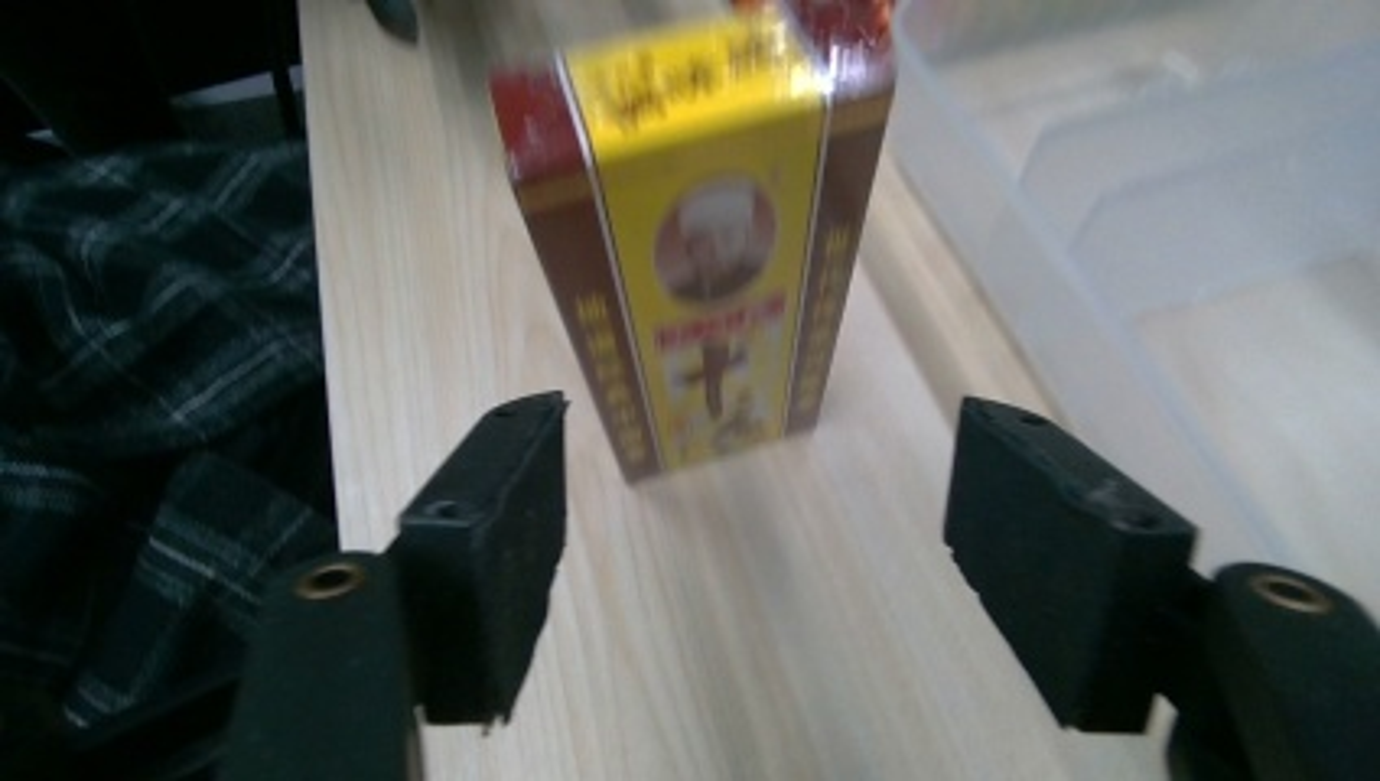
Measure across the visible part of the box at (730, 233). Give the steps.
Real span: about 5.8 cm
Endpoints: (547, 278), (867, 201)
Span in the image = sqrt((867 - 547)^2 + (278 - 201)^2) = 329 px
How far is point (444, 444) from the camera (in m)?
0.215
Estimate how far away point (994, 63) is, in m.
0.284
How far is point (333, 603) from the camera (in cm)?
6.2
